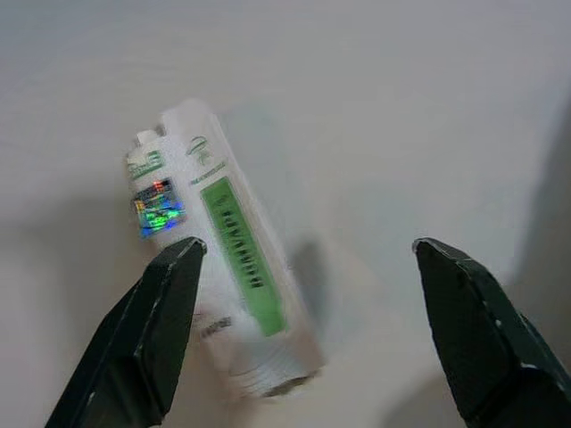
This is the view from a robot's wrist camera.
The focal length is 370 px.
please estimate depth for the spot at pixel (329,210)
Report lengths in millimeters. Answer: 179 millimeters, roughly.
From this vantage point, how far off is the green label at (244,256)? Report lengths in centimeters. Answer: Approximately 15.3 centimeters.
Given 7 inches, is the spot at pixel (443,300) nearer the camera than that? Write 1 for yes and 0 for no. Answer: 1
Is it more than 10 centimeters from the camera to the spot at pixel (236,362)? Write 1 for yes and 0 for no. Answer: 1
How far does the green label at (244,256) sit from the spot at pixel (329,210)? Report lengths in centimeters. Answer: That's roughly 5.0 centimeters.
